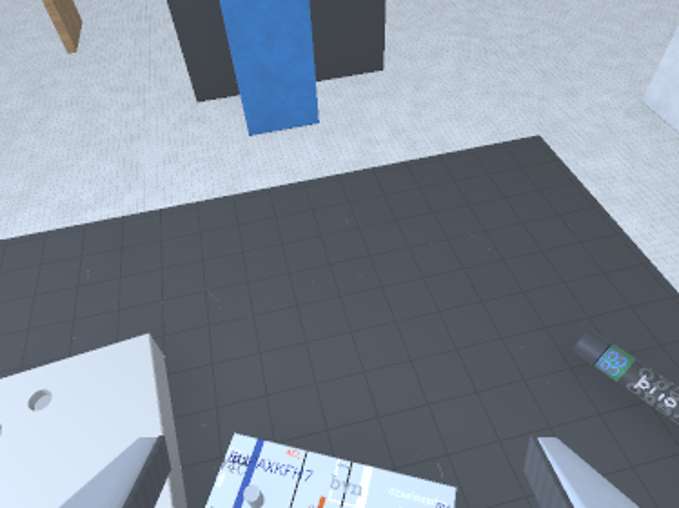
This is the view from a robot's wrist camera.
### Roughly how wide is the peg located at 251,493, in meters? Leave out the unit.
0.006

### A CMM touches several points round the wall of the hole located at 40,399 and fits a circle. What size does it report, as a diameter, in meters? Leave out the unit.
0.011

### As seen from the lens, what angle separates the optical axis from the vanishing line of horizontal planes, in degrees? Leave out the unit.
48

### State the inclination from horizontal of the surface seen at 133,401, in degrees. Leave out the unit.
0

